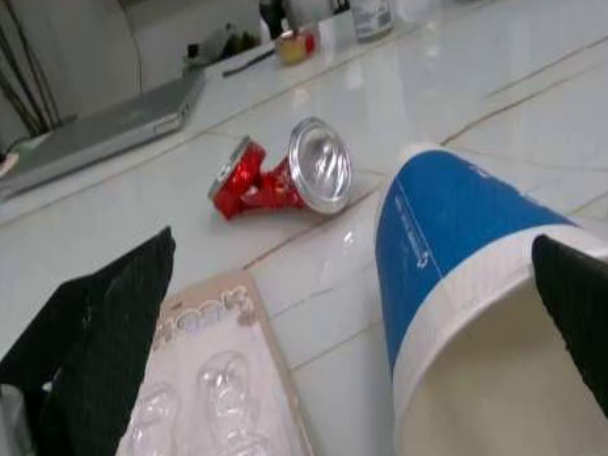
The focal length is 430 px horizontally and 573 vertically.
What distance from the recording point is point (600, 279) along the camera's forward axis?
0.304ft

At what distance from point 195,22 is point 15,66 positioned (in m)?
0.940

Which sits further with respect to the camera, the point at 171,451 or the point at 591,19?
the point at 591,19

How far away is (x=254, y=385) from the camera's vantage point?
0.228 meters

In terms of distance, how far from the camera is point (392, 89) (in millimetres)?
457

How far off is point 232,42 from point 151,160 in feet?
5.592

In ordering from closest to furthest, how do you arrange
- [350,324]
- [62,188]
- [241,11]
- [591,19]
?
[350,324]
[591,19]
[62,188]
[241,11]

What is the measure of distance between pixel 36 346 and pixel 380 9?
57.2 centimetres

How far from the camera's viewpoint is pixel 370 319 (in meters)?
0.241

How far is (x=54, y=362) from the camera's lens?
0.238 ft

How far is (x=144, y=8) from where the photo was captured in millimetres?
2280

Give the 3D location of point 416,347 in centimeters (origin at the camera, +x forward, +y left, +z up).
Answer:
(13.3, -3.5, -2.8)

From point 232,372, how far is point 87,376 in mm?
167

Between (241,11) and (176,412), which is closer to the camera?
(176,412)

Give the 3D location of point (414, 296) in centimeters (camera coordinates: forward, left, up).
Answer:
(14.5, -3.8, -1.8)

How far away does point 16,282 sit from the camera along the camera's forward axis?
424 millimetres

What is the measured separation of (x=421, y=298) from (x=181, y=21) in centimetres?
244.0

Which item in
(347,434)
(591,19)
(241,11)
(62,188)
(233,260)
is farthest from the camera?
(241,11)

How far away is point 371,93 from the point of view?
18.42 inches

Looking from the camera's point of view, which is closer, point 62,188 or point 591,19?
point 591,19

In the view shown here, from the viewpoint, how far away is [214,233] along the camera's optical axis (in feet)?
1.208

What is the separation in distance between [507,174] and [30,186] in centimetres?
63.3

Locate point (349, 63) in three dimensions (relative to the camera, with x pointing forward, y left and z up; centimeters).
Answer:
(55.4, -5.8, 16.0)
